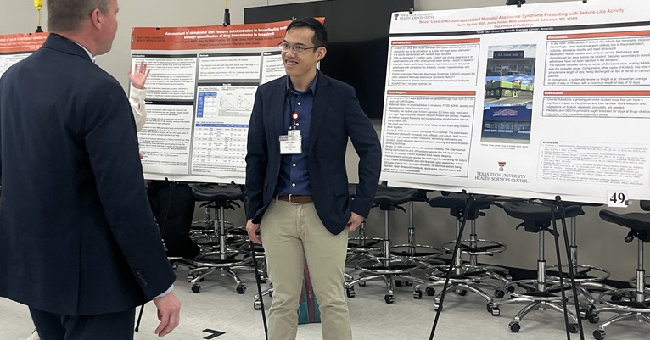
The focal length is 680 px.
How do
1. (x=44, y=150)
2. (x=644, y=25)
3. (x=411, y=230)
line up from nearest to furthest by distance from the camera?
(x=44, y=150) → (x=644, y=25) → (x=411, y=230)

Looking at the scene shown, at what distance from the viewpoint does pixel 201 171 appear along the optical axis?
4.20 m

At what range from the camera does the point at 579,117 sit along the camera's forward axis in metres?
3.11

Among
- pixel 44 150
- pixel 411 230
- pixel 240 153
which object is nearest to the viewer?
pixel 44 150

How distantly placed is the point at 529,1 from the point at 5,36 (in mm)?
4294

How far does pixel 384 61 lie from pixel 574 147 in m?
3.05

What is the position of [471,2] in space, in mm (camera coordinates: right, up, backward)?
(1189, 1361, -5578)

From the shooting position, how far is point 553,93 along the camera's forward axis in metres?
3.18

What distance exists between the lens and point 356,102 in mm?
3047

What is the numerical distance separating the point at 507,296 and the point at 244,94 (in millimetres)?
2423

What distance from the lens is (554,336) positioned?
13.4 feet

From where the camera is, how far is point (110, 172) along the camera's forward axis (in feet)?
5.42

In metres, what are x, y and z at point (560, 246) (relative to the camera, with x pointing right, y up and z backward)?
(1.83, -0.59, -5.42)

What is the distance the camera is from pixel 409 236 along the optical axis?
18.8 feet

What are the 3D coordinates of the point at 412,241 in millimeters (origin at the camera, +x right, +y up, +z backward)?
(727, -591, -5721)

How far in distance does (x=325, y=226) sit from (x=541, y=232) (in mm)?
2374

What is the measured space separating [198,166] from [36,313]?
2412 millimetres

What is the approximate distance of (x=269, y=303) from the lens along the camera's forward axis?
479cm

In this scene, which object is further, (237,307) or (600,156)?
(237,307)

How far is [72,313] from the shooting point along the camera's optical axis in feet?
5.55

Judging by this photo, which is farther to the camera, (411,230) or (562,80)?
(411,230)

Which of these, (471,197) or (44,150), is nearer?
(44,150)

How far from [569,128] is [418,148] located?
71 cm
